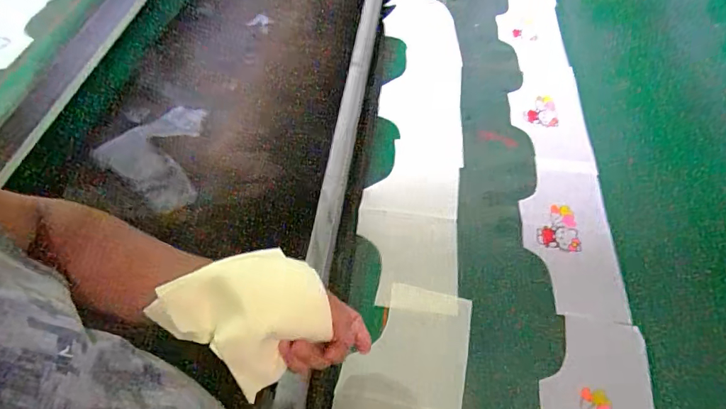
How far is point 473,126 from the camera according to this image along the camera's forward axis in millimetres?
799

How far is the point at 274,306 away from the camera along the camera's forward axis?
0.429 metres

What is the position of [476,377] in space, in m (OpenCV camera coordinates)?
(0.145, 0.222, 0.570)

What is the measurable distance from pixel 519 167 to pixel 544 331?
0.904 feet

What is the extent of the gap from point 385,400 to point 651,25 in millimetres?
1226

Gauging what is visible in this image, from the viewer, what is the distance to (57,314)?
11.17 inches

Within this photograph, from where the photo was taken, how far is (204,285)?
1.368ft

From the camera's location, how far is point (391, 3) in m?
1.060

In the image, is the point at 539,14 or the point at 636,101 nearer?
the point at 539,14

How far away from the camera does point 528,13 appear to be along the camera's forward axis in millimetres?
1058

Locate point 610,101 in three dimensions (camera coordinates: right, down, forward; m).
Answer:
(0.791, -0.329, 1.414)

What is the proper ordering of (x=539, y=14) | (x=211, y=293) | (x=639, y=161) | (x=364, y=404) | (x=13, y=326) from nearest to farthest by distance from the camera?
(x=13, y=326) < (x=211, y=293) < (x=364, y=404) < (x=539, y=14) < (x=639, y=161)

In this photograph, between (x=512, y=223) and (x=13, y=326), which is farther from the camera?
(x=512, y=223)

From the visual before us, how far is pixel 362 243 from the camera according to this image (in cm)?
67.0

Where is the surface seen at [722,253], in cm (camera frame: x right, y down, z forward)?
(86.5, 11.7, 106.5)

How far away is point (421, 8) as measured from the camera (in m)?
1.015

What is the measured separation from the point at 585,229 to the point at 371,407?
42.4cm

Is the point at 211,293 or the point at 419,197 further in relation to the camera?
the point at 419,197

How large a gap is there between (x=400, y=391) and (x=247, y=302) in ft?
0.766

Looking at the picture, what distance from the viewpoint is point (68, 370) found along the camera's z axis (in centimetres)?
26.6

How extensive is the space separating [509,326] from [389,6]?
2.611 feet

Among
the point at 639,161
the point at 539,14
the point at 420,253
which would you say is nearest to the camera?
the point at 420,253

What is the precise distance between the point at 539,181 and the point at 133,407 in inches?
25.60
